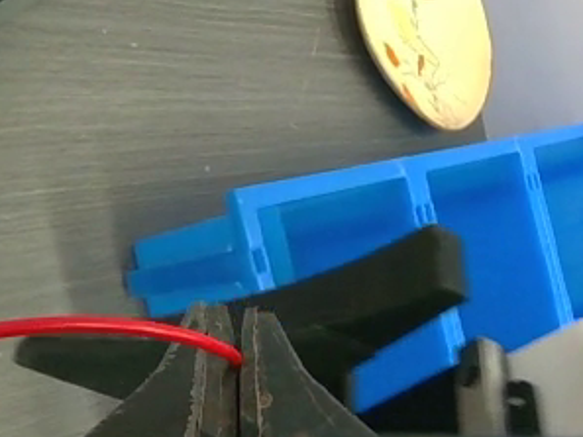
> How far is the spot at [32, 59] from where the picture was taken? Tell me briefly.
Approximately 42.4cm.
> Estimate how far from the lens the spot at [83, 167] is. Tell me briefly.
Looks like 43.7cm.
> What's the camera depth reading for the spot at [295, 202]? Tell me briefly.
It's about 40.5cm away.
> What is the depth value of the spot at [175, 12]? Tell me briefly.
Roughly 50.7cm from the viewpoint.
> Camera-to-spot at [315, 398] range? Tell me briefly.
Approximately 9.7cm.
> What is the direct line distance between the spot at [32, 59] and the spot at [175, 12]? Tell me briefly.
11.7cm or so.
